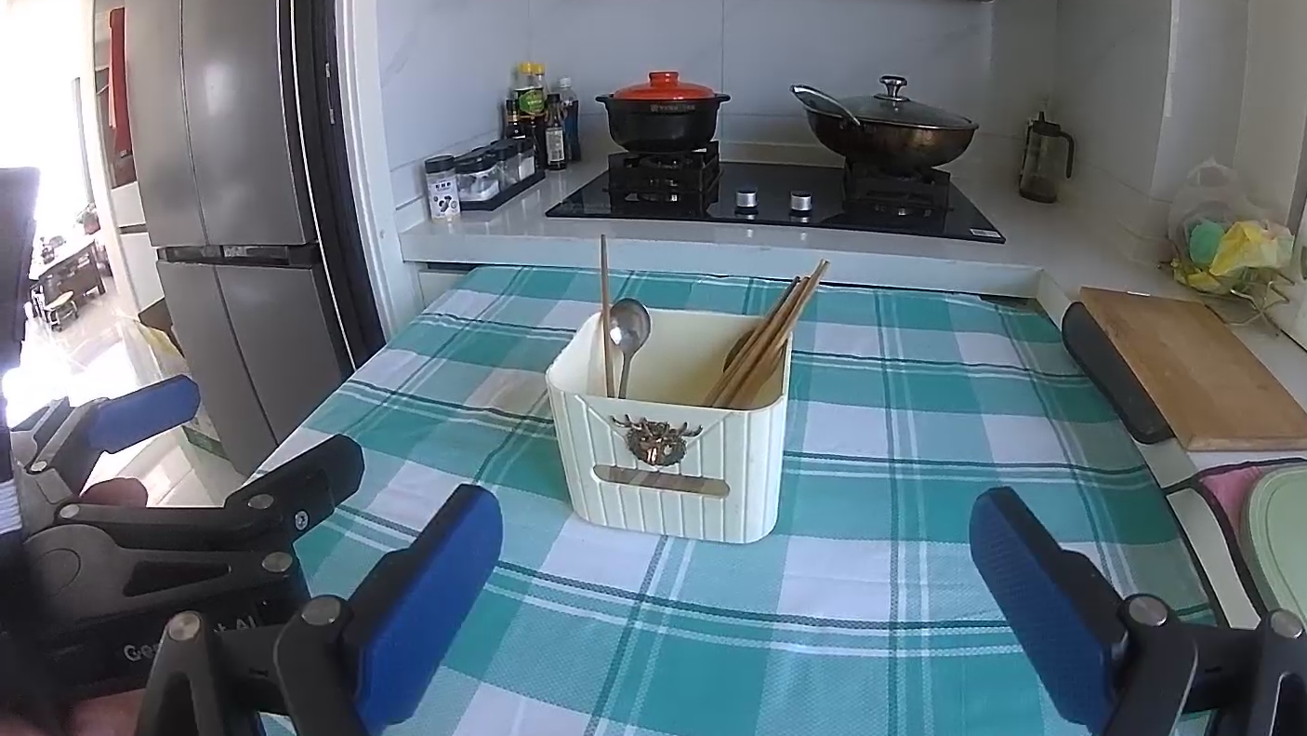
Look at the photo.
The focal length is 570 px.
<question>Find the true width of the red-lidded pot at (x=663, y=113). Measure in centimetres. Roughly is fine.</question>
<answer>20 centimeters</answer>
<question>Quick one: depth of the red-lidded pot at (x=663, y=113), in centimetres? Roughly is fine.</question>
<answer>96 centimeters</answer>
